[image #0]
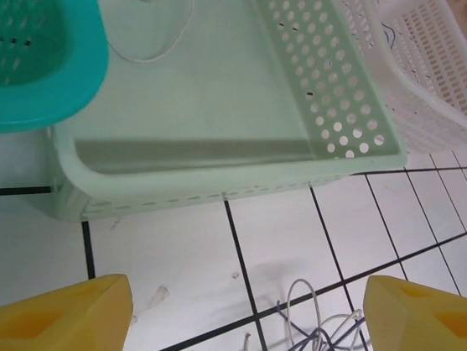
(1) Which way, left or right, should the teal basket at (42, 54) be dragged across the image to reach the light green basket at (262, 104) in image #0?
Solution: right
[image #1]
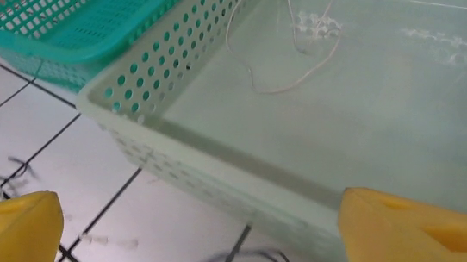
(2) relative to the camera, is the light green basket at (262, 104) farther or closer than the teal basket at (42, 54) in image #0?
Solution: farther
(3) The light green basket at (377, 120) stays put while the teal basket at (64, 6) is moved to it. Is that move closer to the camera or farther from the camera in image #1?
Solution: closer
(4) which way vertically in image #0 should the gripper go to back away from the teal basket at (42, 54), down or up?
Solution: down
